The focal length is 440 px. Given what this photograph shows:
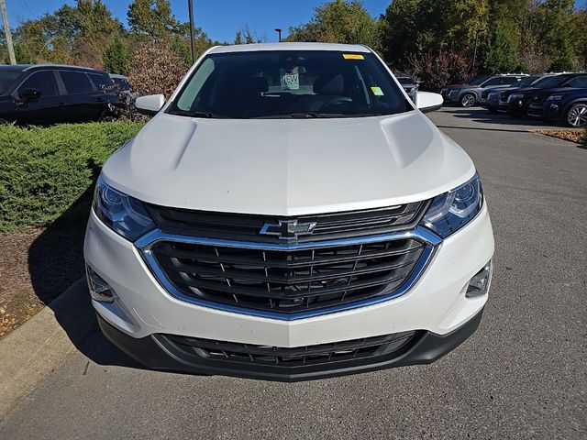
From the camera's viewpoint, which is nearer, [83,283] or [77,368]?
[77,368]

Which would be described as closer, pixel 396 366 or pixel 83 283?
pixel 396 366

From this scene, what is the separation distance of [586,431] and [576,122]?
45.5 feet

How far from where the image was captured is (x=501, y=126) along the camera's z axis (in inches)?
560

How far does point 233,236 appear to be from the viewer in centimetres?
174

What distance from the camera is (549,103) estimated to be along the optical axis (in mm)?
13438

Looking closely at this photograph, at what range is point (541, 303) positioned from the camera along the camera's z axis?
3.07 m

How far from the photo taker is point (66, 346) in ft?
8.63

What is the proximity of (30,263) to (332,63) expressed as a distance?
2.90 meters

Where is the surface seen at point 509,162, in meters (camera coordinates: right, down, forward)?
(4.01, -1.06, 8.08)

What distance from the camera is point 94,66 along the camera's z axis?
2894cm

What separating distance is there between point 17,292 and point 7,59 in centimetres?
2980

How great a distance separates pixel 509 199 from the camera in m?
5.64

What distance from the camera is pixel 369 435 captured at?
2.01m

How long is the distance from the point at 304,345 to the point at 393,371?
0.87 meters

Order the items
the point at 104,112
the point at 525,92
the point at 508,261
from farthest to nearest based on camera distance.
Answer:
1. the point at 525,92
2. the point at 104,112
3. the point at 508,261

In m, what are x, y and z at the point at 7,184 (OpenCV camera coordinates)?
(-2.47, -0.31, 3.77)

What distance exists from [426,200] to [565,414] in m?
1.28

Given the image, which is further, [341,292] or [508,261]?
[508,261]

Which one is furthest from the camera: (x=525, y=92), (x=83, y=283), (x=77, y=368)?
(x=525, y=92)

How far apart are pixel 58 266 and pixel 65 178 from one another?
94 cm

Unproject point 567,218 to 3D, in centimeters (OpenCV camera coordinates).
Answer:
(305, -2, 484)

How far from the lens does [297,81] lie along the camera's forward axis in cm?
332
